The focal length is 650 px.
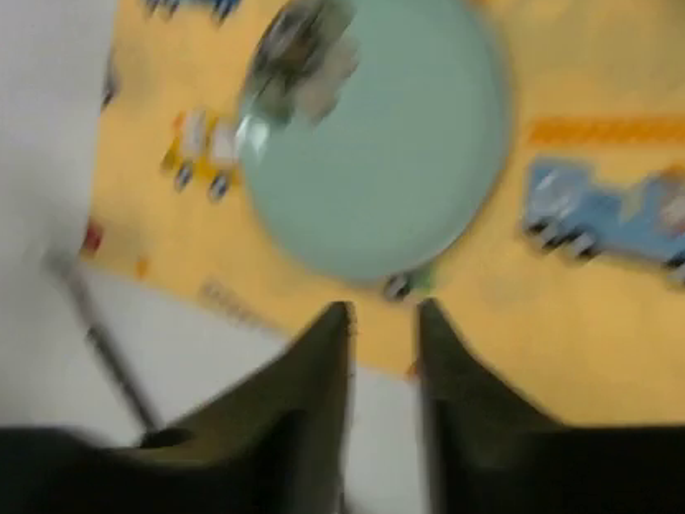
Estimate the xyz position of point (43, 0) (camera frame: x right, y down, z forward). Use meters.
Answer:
(-0.269, -0.232, 0.602)

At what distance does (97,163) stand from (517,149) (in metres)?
0.369

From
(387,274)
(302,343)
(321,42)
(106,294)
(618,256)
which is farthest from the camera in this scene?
(106,294)

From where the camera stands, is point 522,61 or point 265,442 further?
point 522,61

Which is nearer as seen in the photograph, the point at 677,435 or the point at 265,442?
the point at 677,435

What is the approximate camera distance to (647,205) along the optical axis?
12.50 inches

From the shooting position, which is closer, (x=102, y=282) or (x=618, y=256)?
(x=618, y=256)

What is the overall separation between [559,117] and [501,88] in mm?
35

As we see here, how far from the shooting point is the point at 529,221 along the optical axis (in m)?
0.353

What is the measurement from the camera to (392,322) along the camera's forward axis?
408 mm

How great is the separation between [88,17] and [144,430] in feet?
1.143

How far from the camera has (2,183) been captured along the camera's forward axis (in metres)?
0.648

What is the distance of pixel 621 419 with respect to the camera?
0.331 meters

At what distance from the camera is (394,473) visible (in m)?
0.413

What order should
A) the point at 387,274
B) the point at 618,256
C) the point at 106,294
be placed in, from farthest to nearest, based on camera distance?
1. the point at 106,294
2. the point at 387,274
3. the point at 618,256

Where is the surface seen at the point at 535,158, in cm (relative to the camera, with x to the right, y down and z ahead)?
(10.7, -5.4, 35.0)

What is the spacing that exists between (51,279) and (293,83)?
0.315 m

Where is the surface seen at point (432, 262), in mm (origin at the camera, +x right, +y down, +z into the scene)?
(54, 3, 390)

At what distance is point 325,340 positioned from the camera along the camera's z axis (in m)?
0.117

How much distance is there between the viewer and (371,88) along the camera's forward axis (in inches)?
15.83

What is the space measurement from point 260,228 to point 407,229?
4.86 inches

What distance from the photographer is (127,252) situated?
547 mm

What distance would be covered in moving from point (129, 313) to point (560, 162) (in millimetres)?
369
